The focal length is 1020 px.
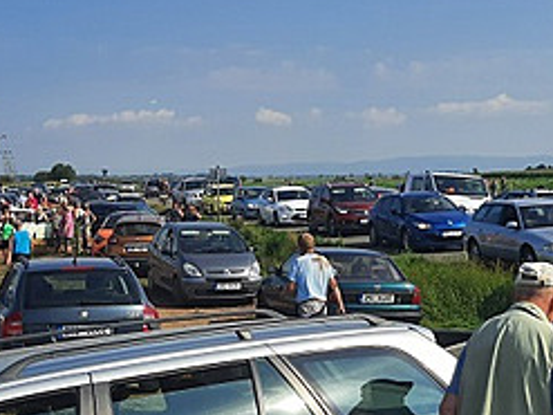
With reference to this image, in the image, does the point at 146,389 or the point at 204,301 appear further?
the point at 204,301

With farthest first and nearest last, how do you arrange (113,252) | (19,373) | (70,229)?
(70,229)
(113,252)
(19,373)

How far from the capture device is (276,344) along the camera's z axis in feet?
14.2

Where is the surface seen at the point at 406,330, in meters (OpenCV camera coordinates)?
(0.61, 0.58, 4.77)

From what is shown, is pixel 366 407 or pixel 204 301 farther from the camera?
pixel 204 301

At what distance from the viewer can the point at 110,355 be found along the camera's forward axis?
415 centimetres

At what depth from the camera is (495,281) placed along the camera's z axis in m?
16.8

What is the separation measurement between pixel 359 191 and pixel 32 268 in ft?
83.0

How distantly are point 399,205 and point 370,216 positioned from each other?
2.27m

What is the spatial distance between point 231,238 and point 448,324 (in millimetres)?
6497

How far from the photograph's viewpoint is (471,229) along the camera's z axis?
22309 mm

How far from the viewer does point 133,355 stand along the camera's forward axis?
162 inches

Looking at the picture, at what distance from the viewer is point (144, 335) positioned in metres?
4.64

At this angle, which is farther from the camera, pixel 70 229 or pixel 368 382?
pixel 70 229

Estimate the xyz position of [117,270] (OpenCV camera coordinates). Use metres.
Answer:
(-1.68, 0.67, 10.69)

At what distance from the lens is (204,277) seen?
1837cm

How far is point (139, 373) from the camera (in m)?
3.92

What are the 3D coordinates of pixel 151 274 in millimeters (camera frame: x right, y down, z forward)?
(-2606, 1403, 20998)

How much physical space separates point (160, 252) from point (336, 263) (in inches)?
264

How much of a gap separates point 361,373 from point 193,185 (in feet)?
181

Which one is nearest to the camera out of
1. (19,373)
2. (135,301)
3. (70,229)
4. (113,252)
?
(19,373)

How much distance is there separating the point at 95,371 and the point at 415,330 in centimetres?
168

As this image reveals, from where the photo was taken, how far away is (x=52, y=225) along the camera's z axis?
35.1 m
